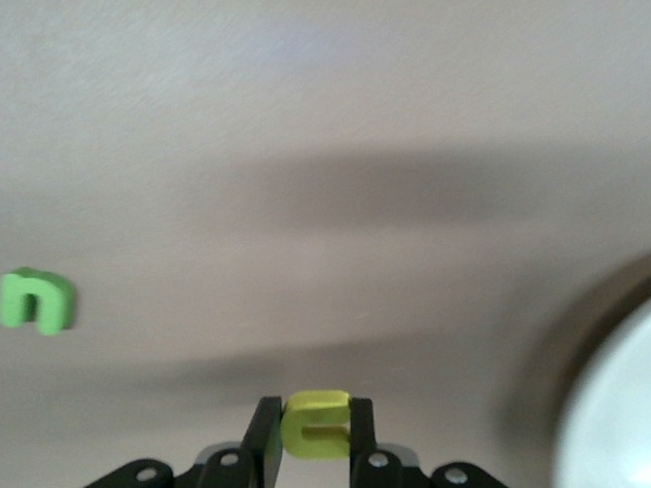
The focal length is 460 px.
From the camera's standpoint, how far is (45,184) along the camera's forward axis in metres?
0.183

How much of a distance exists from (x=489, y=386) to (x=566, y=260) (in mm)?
69

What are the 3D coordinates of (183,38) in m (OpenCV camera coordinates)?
(-0.051, -0.075, 0.171)

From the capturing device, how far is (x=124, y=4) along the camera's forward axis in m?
0.168

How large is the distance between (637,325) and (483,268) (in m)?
0.066

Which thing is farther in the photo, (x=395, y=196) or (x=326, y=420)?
(x=395, y=196)

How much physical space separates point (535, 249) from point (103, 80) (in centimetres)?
18.6

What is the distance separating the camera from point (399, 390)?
0.212 m

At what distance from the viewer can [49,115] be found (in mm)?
176

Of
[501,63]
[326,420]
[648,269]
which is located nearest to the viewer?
[326,420]

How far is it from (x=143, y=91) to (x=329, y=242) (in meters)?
0.091

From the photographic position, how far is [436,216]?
0.191 m

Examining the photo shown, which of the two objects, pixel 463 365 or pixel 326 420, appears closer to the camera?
pixel 326 420

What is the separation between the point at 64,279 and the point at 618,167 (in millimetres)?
236

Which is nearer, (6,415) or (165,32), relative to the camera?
(165,32)

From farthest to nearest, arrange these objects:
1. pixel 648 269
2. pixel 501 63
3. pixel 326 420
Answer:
1. pixel 648 269
2. pixel 501 63
3. pixel 326 420

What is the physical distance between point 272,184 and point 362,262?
50 millimetres

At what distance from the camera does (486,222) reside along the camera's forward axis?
0.192 m

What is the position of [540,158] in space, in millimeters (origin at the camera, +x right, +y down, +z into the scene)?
(89, -35, 185)

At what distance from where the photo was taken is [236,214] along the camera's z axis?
0.188 metres

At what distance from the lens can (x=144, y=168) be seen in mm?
182

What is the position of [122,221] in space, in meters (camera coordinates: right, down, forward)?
(-0.081, -0.009, 0.188)

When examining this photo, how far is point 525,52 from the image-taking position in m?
0.175
